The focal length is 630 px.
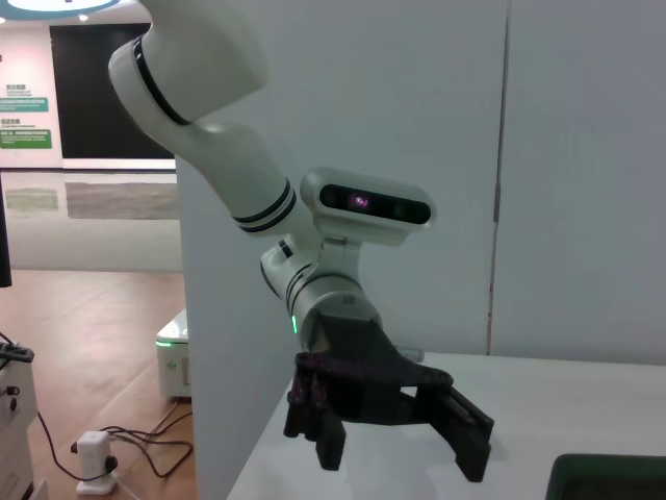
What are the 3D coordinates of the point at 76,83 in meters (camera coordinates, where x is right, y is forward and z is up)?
(-2.592, 6.263, 1.659)

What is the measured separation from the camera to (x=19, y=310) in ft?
11.88

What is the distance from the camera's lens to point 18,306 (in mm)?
3705

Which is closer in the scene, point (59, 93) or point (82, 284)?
point (82, 284)

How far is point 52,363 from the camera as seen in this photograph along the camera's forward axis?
2.92 metres

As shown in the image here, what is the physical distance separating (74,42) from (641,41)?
6.35 meters

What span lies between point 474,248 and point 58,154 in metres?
6.39

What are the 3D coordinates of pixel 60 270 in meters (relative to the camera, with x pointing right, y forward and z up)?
(-2.007, 4.575, -0.129)

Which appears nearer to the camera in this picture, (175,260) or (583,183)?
(583,183)

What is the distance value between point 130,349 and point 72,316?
2.246 ft

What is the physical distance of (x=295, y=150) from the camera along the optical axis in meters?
0.77

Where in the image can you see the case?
(613, 478)

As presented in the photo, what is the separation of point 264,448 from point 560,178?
447 mm

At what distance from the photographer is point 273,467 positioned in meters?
0.54

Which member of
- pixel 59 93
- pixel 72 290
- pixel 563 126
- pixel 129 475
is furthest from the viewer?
pixel 59 93

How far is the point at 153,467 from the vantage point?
2069 millimetres

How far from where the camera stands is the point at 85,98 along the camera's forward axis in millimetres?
6327

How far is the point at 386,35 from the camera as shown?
0.72 meters
